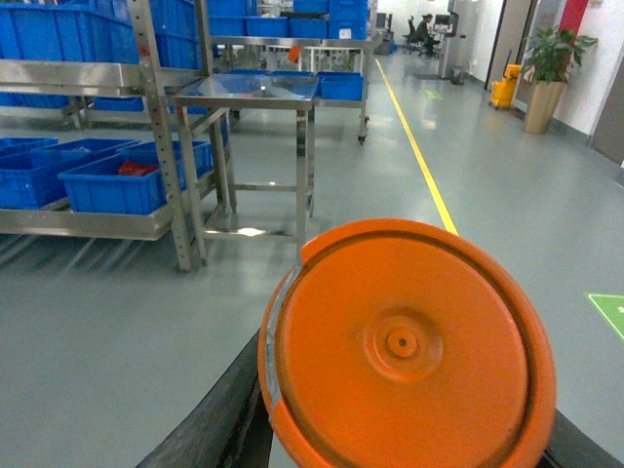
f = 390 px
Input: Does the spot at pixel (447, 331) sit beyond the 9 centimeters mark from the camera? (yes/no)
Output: no
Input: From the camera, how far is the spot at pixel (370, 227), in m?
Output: 0.07
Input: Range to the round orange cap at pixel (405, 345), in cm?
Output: 7
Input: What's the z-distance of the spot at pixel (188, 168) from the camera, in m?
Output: 1.62
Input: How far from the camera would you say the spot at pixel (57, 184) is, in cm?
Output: 167
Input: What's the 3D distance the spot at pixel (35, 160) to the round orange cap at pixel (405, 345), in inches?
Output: 93
